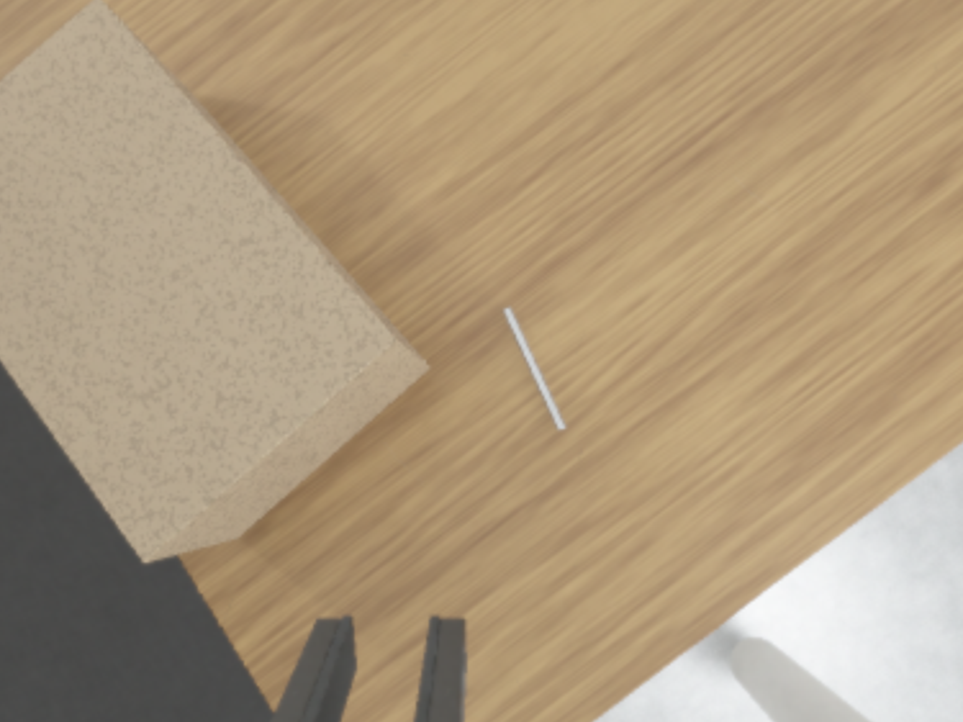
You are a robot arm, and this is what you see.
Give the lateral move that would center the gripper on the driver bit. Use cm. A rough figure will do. right 5
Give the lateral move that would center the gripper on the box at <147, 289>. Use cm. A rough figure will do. left 15
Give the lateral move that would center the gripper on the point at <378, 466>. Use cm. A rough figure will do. left 5
